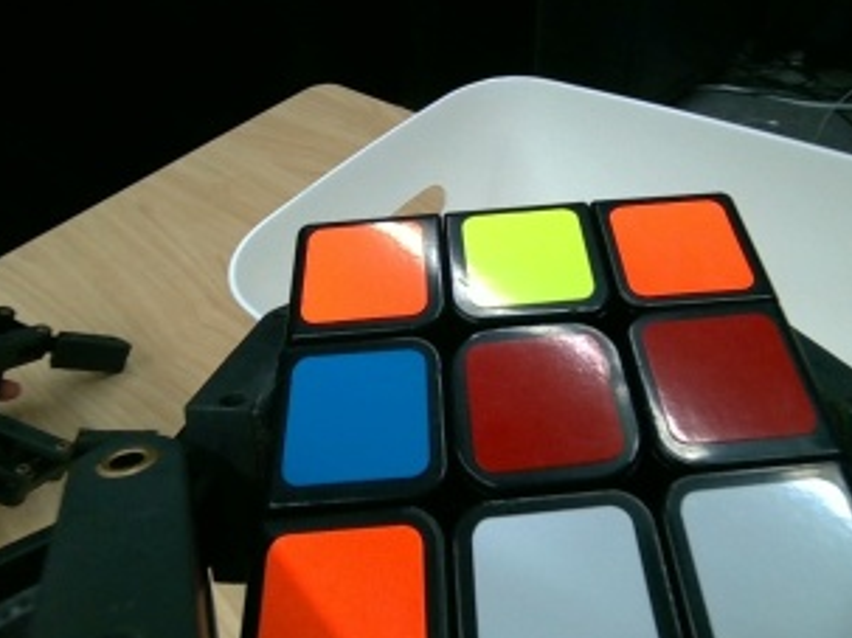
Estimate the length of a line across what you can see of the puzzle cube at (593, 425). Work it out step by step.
Real span ≈ 6.5 cm
Edge pixels: (274, 430), (831, 423)
Span in the image = √((831 − 274)² + (430 − 423)²) = 557 px
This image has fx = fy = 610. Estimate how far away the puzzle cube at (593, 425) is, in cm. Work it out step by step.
Depth = focal length × real span ÷ span in the image = 610 × 6.5 ÷ 557 = 7.1 cm
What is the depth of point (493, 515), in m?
0.06
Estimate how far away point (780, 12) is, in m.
1.74
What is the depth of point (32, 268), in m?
0.47
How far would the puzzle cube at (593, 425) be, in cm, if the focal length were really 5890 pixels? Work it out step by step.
Depth = focal length × real span ÷ span in the image = 5890 × 6.5 ÷ 557 = 68.7 cm
